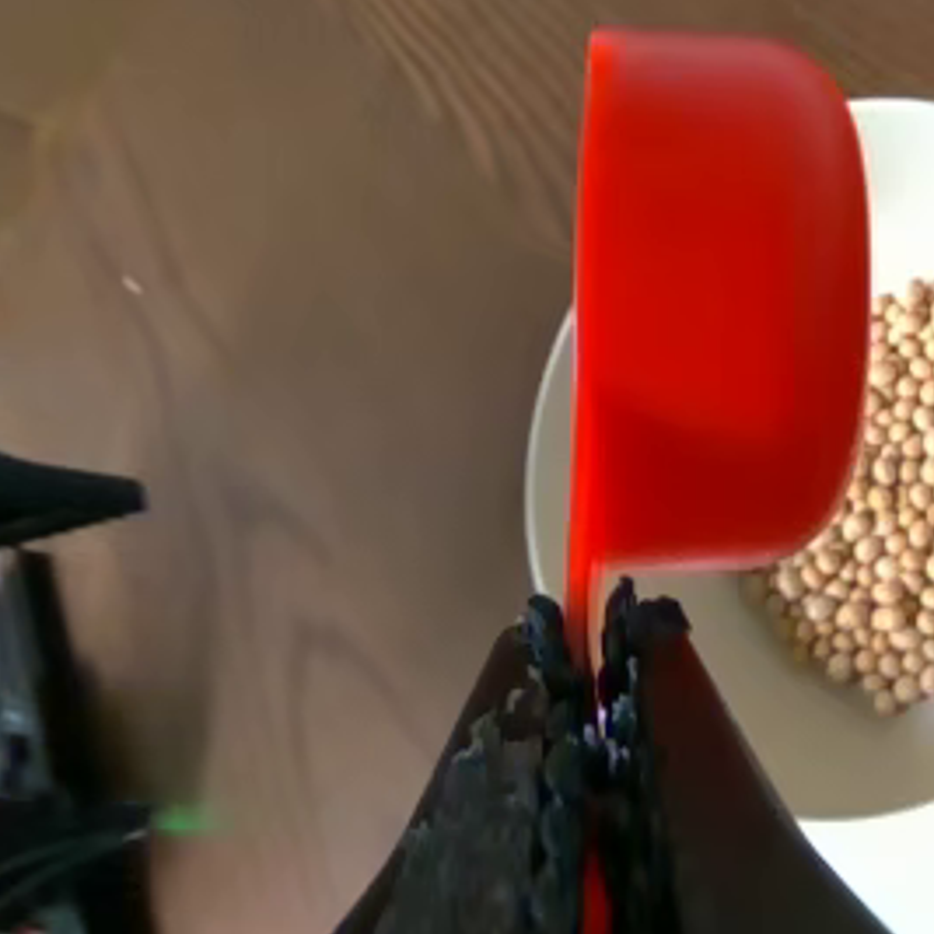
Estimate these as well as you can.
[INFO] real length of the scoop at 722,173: 51 mm.
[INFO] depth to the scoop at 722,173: 101 mm.
